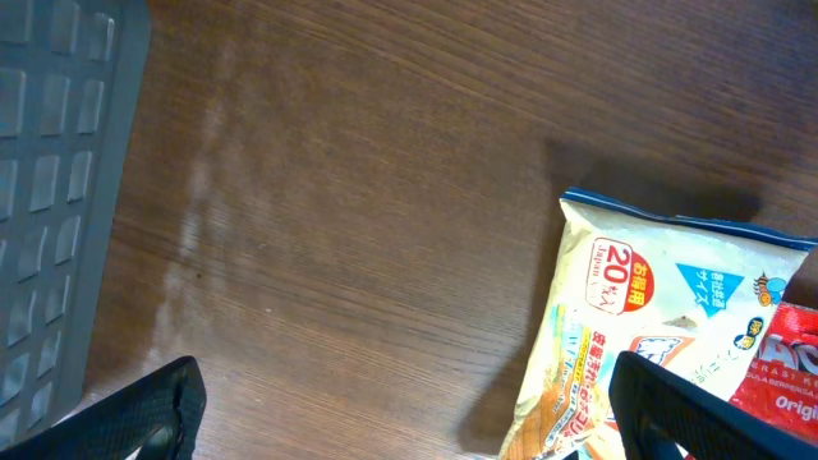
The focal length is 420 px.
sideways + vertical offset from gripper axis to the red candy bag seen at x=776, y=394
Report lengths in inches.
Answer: Move the gripper 8 in to the right and 5 in down.
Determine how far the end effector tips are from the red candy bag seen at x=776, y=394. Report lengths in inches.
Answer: 10 in, roughly.
